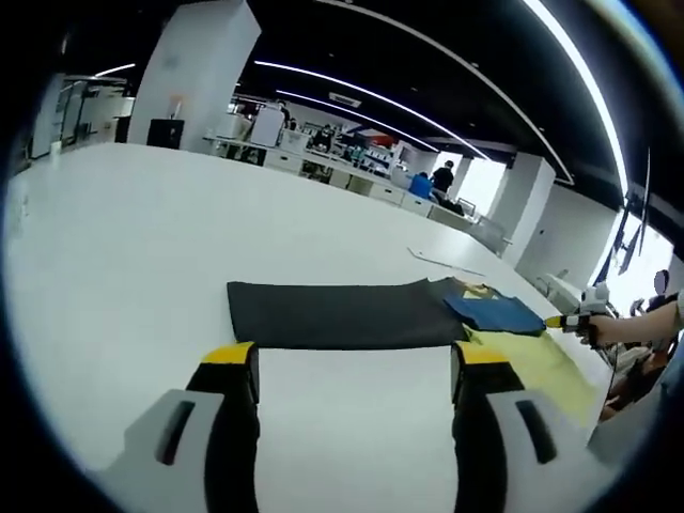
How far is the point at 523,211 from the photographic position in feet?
11.00

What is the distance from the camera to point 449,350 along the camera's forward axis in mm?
254

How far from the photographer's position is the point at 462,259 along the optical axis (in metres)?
0.68

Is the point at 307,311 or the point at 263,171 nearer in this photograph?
the point at 307,311

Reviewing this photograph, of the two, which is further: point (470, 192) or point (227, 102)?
point (470, 192)

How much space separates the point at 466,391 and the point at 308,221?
0.46 m

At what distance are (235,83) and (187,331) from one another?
3296 millimetres

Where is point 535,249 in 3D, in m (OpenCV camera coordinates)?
(4.050, -0.034, 3.765)

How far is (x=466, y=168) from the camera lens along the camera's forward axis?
5401 mm

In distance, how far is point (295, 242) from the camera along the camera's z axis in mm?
380

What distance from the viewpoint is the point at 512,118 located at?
2.59 m

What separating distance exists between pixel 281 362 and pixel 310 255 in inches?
8.12

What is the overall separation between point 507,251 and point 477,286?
163.60 inches

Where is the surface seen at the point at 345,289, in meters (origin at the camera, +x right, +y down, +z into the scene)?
(-0.009, 0.051, 0.304)

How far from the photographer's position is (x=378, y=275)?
14.89 inches

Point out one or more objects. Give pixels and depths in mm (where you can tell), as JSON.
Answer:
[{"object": "dark grey template mat", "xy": [342, 313], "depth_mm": 254}, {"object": "white table", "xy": [128, 257]}, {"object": "garment", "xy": [496, 314], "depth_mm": 376}]

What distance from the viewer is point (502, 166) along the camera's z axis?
171.23 inches

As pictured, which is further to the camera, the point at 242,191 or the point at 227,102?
the point at 227,102
